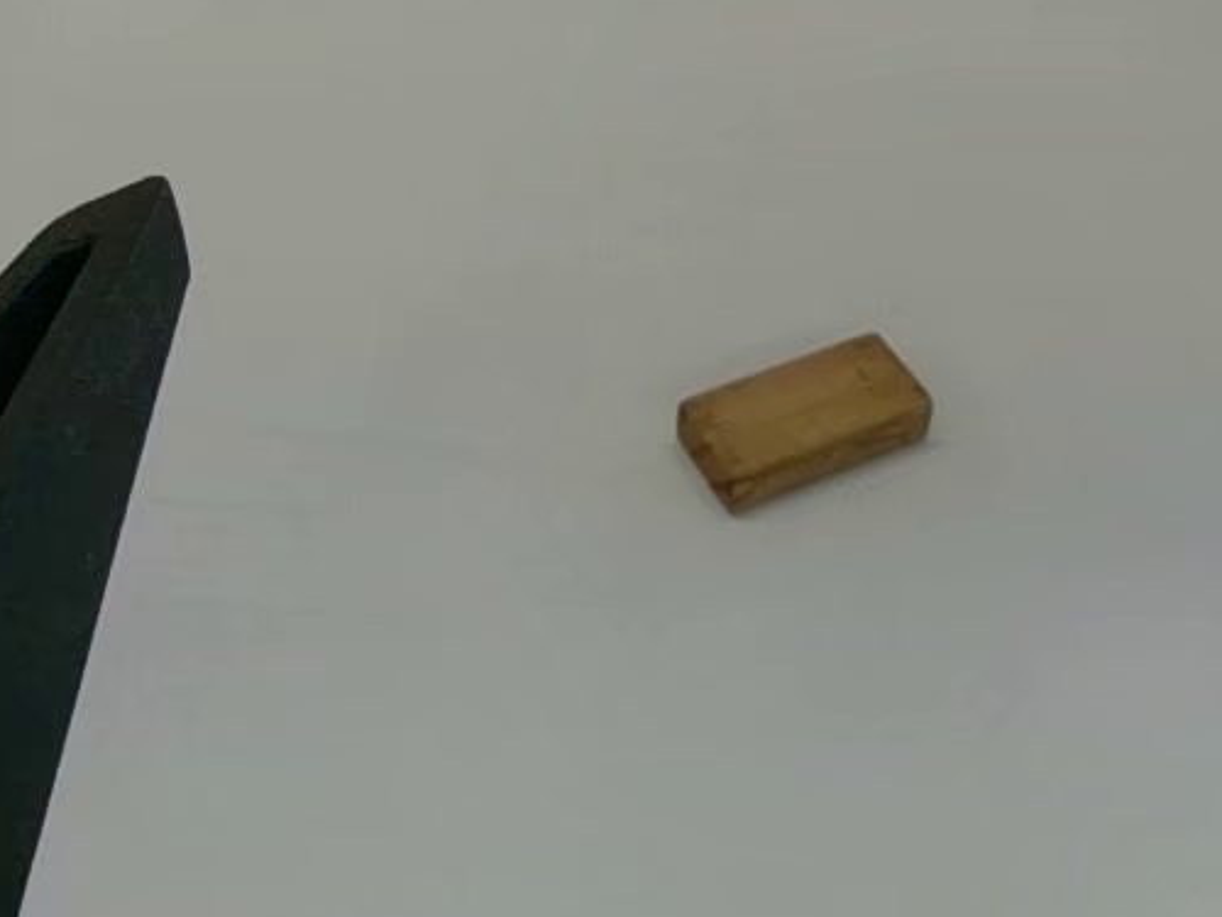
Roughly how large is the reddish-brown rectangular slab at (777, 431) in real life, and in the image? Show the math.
True size: about 6.2 cm
Edge pixels: (696, 464), (913, 376)
Apparent size = sqrt((913 - 696)^2 + (464 - 376)^2) = 234 px
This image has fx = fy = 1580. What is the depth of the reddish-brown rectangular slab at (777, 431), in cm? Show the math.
Depth = focal length * true size / apparent size = 1580 * 6.2 / 234 = 41.9 cm
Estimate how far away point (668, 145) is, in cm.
51.9
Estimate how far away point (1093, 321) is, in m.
0.453
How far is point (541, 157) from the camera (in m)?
0.514
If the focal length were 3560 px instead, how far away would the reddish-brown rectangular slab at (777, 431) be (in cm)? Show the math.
Depth = focal length * true size / apparent size = 3560 * 6.2 / 234 = 94.3 cm
